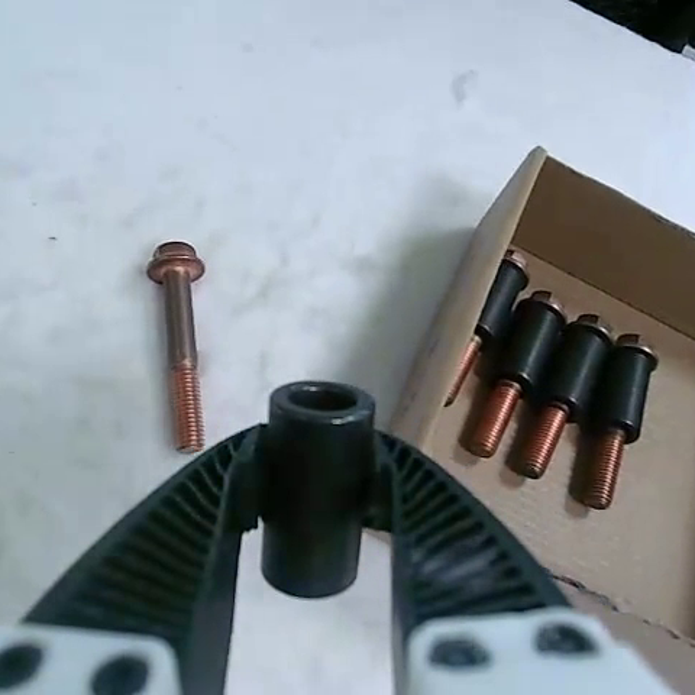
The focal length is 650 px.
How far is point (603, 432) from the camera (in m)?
0.246
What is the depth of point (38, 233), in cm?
23.5
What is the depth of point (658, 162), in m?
0.348
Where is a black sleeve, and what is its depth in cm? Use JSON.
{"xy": [320, 507], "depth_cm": 12.1}
